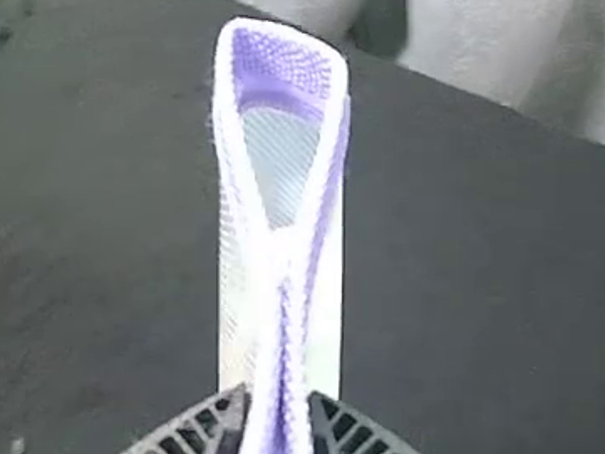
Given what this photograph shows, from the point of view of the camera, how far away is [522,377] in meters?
0.39

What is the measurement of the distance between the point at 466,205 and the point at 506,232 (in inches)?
1.18

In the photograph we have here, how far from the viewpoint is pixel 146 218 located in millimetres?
478

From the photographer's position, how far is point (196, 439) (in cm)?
11.6

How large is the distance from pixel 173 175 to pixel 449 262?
18.9 cm

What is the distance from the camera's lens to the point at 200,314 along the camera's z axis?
43.1 cm

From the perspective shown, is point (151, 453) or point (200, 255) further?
point (200, 255)

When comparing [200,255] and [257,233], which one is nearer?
[257,233]

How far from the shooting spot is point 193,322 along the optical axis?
429 mm

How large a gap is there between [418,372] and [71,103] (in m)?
0.32

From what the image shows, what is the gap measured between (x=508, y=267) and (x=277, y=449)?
33.0 cm

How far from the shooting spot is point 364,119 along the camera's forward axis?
505mm

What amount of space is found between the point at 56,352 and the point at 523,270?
269 millimetres

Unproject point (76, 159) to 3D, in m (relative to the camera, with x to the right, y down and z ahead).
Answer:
(-0.151, -0.044, 0.514)

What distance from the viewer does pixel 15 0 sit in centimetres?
62.2

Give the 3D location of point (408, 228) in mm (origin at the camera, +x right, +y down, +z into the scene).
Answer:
(63, 1, 450)

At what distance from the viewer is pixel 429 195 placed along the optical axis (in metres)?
0.46

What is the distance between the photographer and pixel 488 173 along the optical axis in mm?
467

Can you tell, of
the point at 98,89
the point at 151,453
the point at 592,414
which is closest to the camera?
the point at 151,453

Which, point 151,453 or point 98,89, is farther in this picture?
point 98,89

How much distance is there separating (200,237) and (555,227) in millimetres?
212

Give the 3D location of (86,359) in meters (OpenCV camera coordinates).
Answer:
(-0.122, 0.075, 0.424)

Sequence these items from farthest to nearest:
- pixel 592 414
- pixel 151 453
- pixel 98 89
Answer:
pixel 98 89 > pixel 592 414 > pixel 151 453
